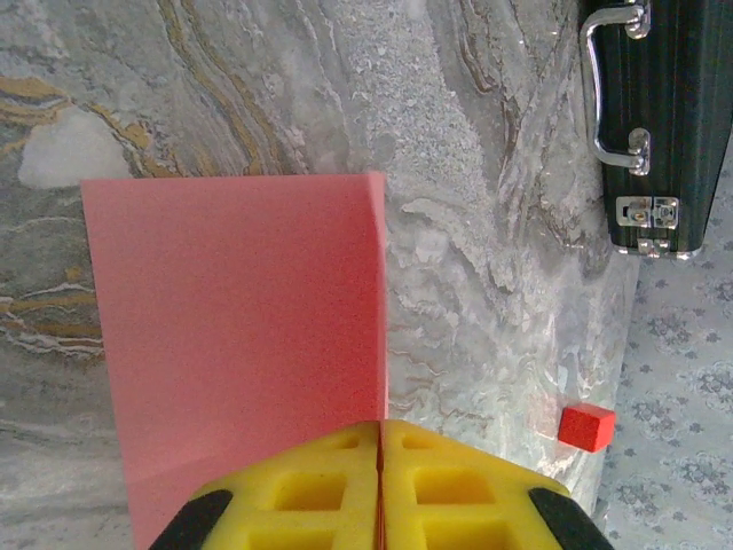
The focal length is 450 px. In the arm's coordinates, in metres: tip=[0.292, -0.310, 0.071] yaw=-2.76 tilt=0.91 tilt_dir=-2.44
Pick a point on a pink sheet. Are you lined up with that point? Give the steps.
Pink sheet: at (241, 285)
Spot straight below the gripper: (247, 384)
Gap right in the picture ≈ 0.001 m
Gap up in the picture ≈ 0.027 m
Picture right, in the arm's axes = (cos(yaw), sin(yaw)) = (cos(-2.76), sin(-2.76)) = (-0.928, -0.372)
Picture up, in the arm's axes = (-sin(yaw), cos(yaw)) = (0.372, -0.928)
Move = gap right × picture right + gap up × picture up = 0.001 × (-0.928, -0.372) + 0.027 × (0.372, -0.928) = (0.009, -0.025) m
Target = tip + move = (0.292, -0.310) + (0.009, -0.025) = (0.301, -0.335) m
Length of the move = √(0.009² + (-0.025)²) = 0.027 m
Lined up (within 0.02 m)? 0.027 ≥ 0.02, so no
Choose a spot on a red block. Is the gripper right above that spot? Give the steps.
Red block: at (586, 424)
Spot straight below the gripper: (247, 384)
Gap right in the picture ≈ 0.306 m
Gap up in the picture ≈ -0.141 m
Picture right, in the arm's axes = (cos(yaw), sin(yaw)) = (cos(-2.76), sin(-2.76)) = (-0.928, -0.372)
Picture up, in the arm's axes = (-sin(yaw), cos(yaw)) = (0.372, -0.928)
Move = gap right × picture right + gap up × picture up = 0.306 × (-0.928, -0.372) + (-0.141) × (0.372, -0.928) = (-0.336, 0.017) m
Target = tip + move = (0.292, -0.310) + (-0.336, 0.017) = (-0.044, -0.293) m
Length of the move = √((-0.336)² + 0.017²) = 0.336 m
Lined up (within 0.02 m)? 0.336 ≥ 0.02, so no
